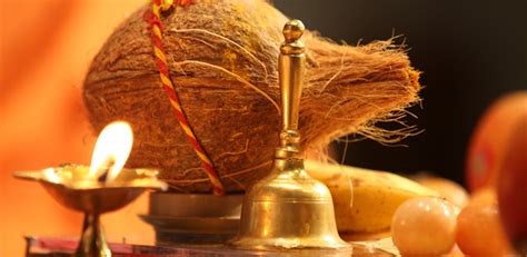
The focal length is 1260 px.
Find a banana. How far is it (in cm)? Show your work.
Location: (365, 196)
Endpoints: (306, 169), (438, 196)
Apparent size = sqrt((438 - 306)**2 + (196 - 169)**2) = 135 px
Real size ~ 8.5 cm
Distance from the camera = focal length * real size / apparent size = 1260 * 8.5 / 135 = 79.3 cm
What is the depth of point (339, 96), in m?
0.720
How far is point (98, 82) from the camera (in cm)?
75.7
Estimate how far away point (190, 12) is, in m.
0.736
